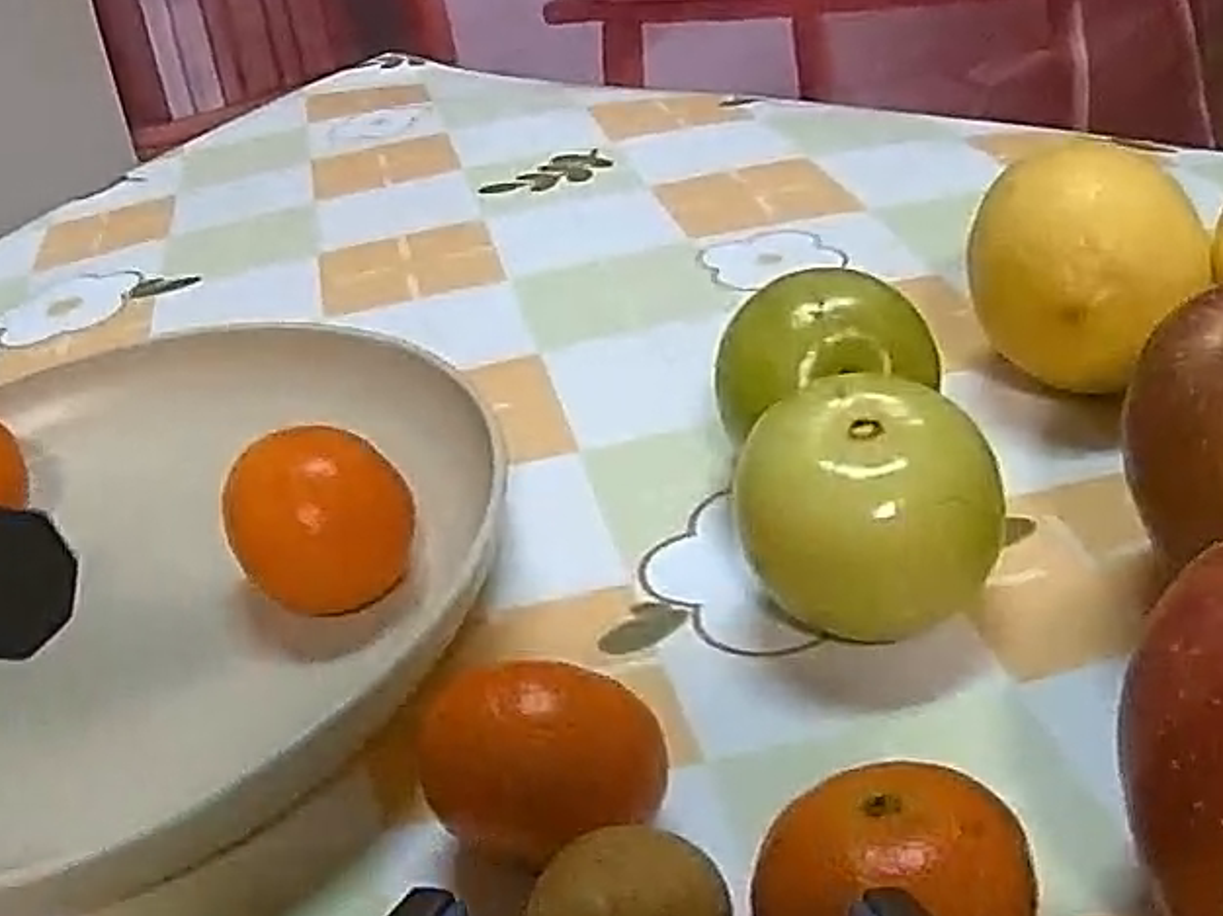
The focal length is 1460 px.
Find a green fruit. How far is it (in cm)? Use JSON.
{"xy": [868, 495], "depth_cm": 24.1}
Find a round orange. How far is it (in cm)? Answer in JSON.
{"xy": [923, 829], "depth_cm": 18.3}
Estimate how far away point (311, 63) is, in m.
0.86
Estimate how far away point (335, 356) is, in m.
0.34
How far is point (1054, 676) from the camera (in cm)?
24.9
